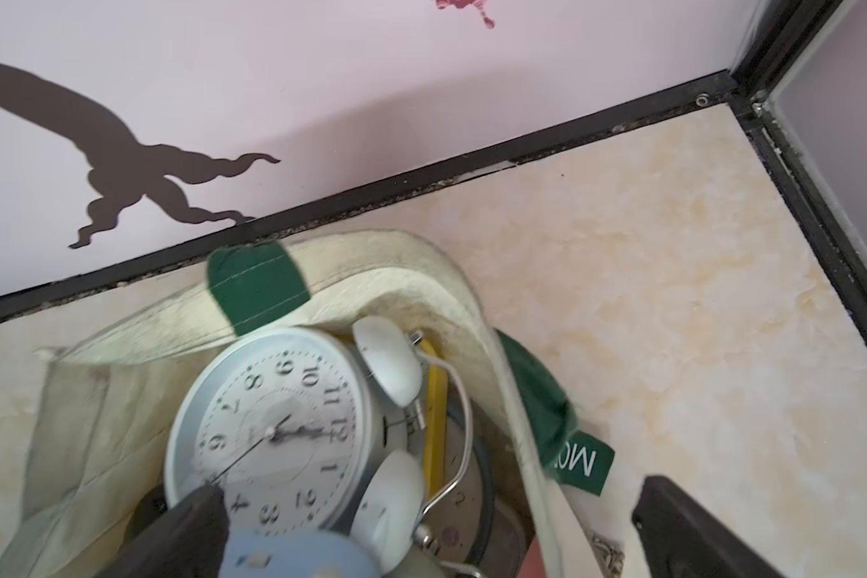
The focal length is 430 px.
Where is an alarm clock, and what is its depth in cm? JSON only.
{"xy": [289, 427], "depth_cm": 21.4}
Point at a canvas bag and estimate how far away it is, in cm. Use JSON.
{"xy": [115, 387], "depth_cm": 21.1}
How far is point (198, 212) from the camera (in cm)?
46.0
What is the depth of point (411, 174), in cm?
46.9
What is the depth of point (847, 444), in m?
0.317
